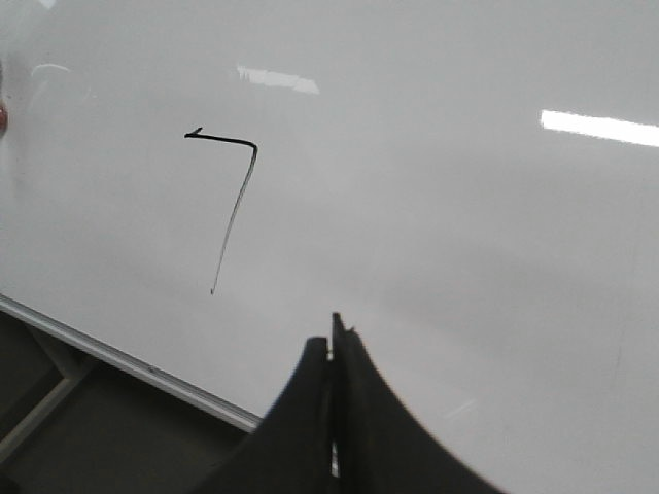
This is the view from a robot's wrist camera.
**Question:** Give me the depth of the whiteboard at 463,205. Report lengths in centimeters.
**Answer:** Depth: 33.5 centimeters.

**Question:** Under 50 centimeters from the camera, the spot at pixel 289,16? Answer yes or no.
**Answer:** yes

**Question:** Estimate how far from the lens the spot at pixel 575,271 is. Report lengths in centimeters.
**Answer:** Depth: 31.3 centimeters.

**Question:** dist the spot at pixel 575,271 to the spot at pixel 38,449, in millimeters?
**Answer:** Best guess: 1319 millimeters.

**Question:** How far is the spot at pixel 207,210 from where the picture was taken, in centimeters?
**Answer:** Estimated at 43.4 centimeters.

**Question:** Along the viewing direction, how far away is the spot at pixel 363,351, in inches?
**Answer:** Looks like 4.0 inches.

